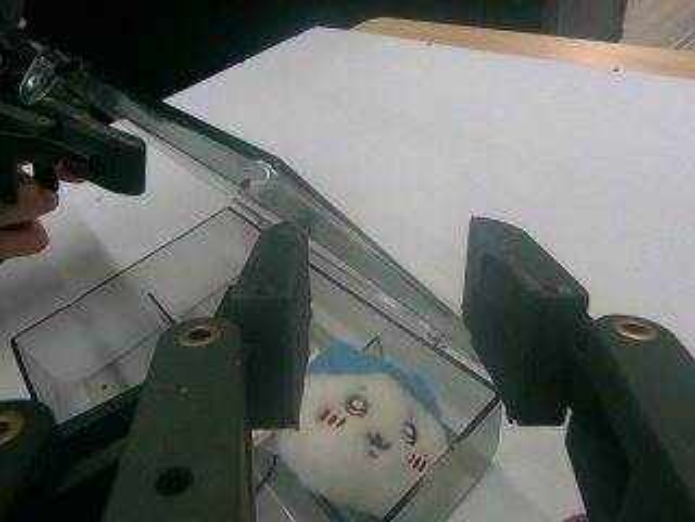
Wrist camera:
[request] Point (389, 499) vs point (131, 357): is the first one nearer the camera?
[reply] Yes.
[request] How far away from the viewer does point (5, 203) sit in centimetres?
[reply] 25.5
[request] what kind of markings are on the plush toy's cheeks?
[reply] short red lines
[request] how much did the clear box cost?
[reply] there's no way to tell the price of the box from the photo.
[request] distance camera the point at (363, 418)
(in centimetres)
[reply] 15.5
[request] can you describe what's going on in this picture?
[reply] a gripper's dark jaws are open over a clear plastic box with its lid raised, sitting on a white surface. inside the box is a fluffy white and blue plush toy with a cute face. another dark gripper and part of a hand show at the left, near the lid.
